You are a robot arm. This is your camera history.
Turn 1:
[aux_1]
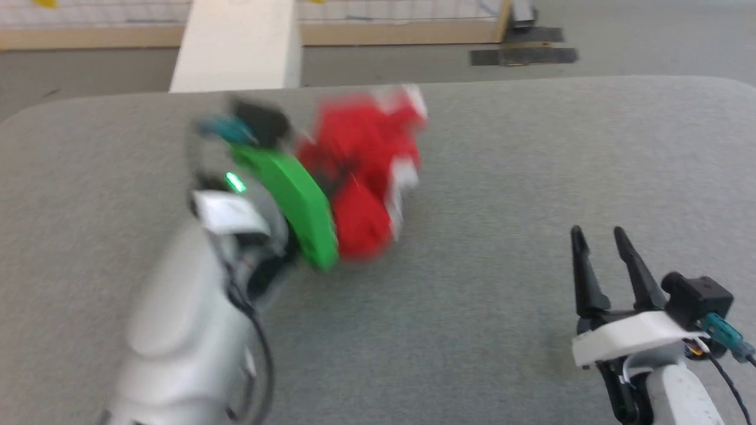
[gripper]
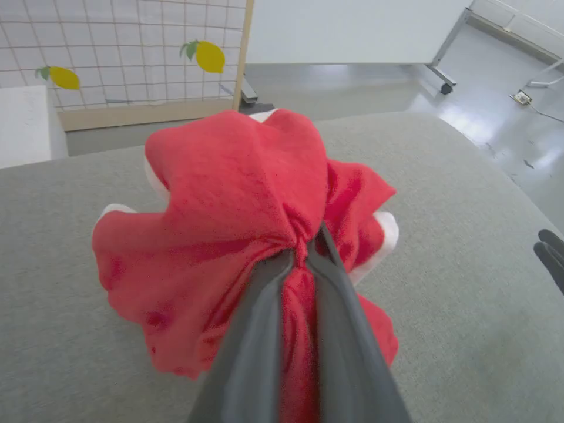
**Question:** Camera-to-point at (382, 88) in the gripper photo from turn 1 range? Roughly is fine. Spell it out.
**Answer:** one hundred thirty centimetres

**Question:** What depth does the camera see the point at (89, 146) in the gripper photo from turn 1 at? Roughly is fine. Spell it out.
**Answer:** seventy-three centimetres

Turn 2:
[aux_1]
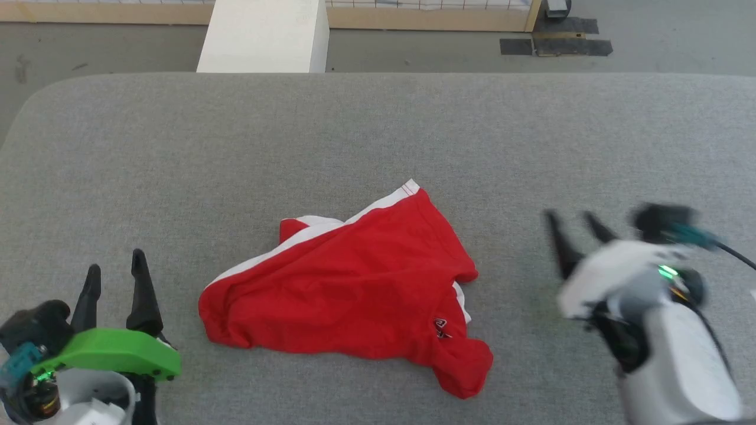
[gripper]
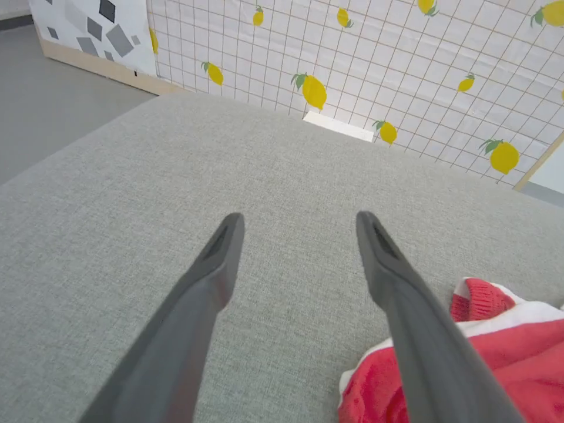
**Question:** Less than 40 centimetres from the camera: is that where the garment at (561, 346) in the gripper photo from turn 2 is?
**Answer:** yes

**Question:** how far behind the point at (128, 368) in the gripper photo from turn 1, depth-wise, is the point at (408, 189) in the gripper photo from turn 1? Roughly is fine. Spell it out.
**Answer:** eighteen centimetres

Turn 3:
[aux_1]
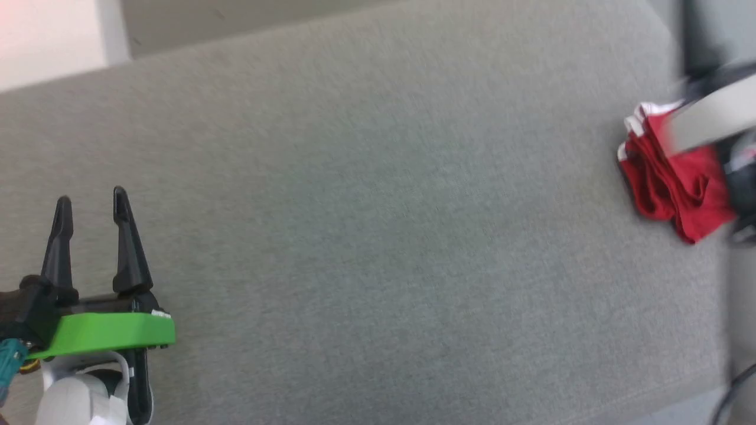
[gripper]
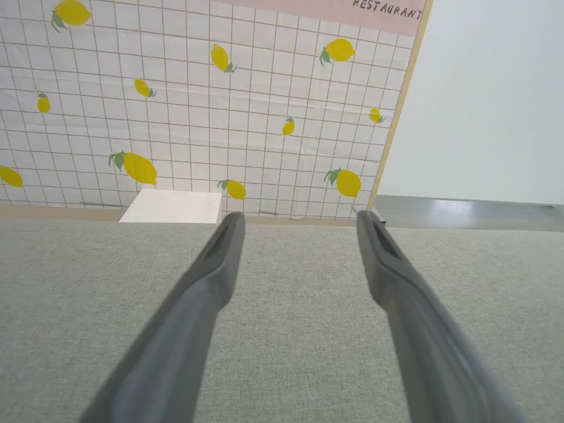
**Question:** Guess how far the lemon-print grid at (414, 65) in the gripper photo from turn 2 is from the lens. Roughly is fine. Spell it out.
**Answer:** seventy-two centimetres

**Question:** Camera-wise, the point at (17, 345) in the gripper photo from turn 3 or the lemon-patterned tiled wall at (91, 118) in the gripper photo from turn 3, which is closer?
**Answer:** the point at (17, 345) in the gripper photo from turn 3

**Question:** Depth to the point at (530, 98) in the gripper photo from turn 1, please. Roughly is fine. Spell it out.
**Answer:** one hundred sixty-six centimetres

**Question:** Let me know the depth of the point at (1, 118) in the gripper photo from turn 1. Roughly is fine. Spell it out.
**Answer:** fifty-three centimetres

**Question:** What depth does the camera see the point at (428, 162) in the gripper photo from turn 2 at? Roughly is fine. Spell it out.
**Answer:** thirty-nine centimetres

